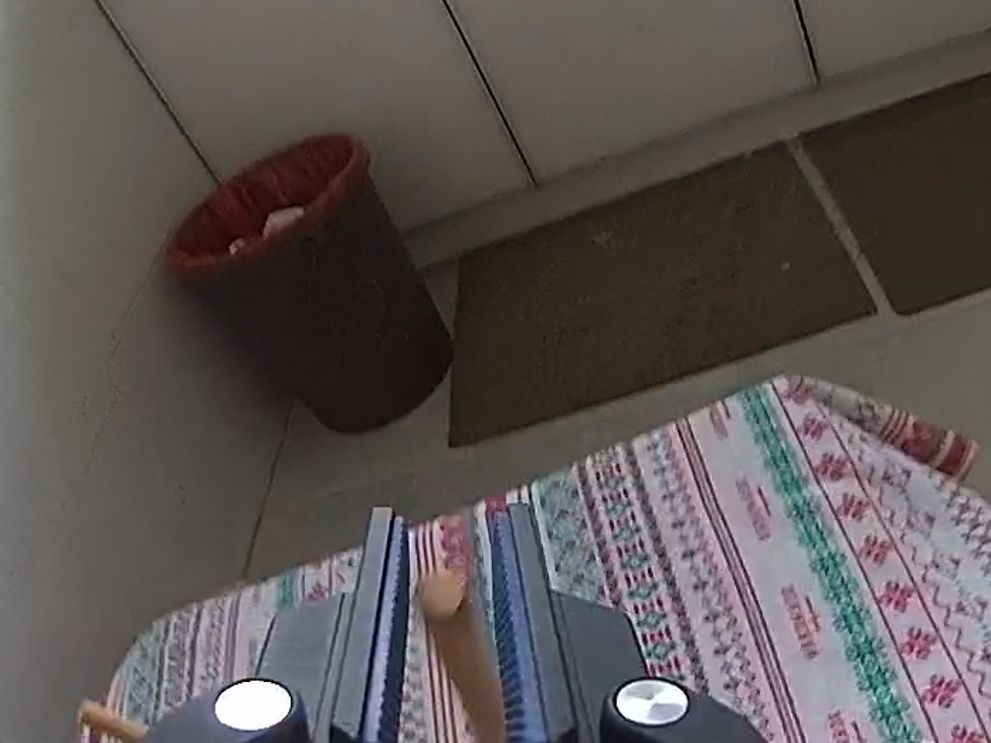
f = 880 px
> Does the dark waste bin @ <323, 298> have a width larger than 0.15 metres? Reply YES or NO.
YES.
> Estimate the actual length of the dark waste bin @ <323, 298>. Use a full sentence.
The real-world length of the dark waste bin @ <323, 298> comes to approximately 0.374 metres.
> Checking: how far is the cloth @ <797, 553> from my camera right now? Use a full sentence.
The camera sees the cloth @ <797, 553> at a depth of 0.402 metres.
